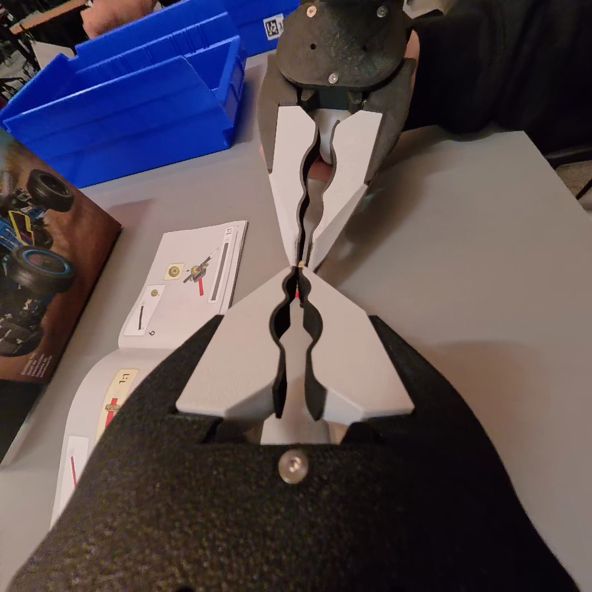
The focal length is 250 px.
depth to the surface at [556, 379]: 14.0cm
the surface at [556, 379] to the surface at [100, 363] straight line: 31.5cm
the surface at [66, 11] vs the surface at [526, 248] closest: the surface at [526, 248]
